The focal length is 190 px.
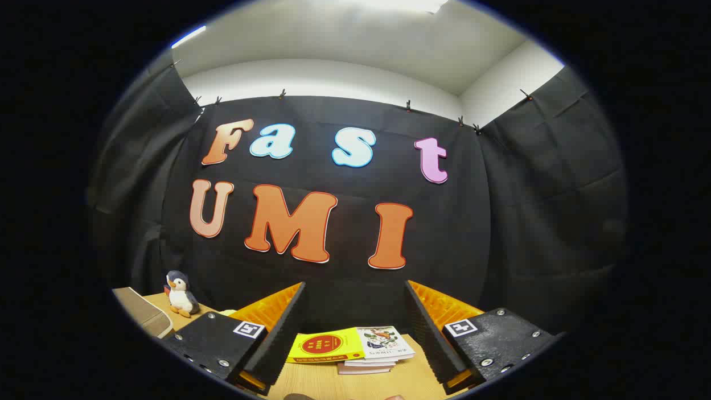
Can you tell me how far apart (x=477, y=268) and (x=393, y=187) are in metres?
0.666

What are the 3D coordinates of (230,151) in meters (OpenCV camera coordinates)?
(-0.707, -0.323, 0.859)

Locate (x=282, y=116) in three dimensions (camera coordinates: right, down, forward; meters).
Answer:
(-0.443, -0.589, 0.973)

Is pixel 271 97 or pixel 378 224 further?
pixel 271 97

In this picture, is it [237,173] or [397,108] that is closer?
[237,173]

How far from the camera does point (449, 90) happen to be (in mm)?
1766

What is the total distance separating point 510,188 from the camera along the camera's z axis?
32.54 inches

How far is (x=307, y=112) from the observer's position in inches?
39.26

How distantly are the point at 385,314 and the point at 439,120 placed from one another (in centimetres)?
137.1

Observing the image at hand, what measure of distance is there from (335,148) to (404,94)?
136.2 cm

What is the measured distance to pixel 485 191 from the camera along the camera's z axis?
0.933 m

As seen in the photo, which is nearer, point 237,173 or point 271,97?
point 237,173

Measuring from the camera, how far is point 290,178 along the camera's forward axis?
0.828 metres

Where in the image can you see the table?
(340,386)

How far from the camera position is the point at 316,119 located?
980 millimetres

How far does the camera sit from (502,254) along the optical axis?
2.402ft

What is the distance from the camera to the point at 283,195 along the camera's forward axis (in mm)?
794

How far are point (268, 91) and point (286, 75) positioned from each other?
14.61 inches
